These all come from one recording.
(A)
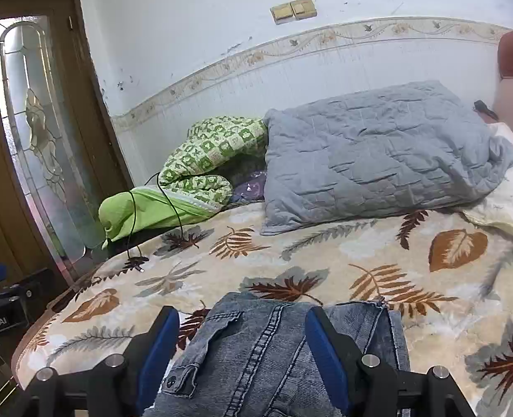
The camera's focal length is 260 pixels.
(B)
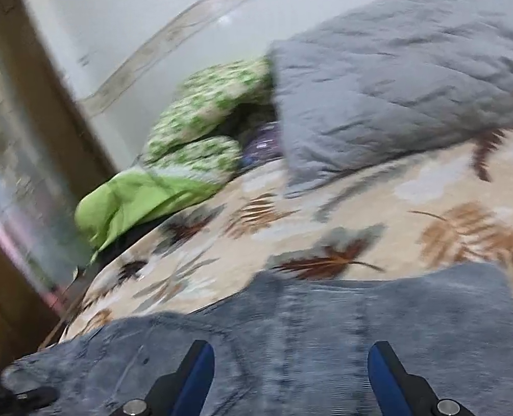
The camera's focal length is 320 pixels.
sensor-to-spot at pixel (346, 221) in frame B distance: 390 mm
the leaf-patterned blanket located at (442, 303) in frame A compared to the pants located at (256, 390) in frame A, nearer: the pants
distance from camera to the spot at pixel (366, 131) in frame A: 552 mm
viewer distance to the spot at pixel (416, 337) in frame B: 168 mm
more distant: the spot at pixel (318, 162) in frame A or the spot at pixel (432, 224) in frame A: the spot at pixel (318, 162) in frame A
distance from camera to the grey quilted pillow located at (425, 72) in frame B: 401 mm
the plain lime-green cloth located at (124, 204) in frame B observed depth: 680 mm
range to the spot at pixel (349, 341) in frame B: 197 mm
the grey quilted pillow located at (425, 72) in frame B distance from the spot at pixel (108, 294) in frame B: 694 mm
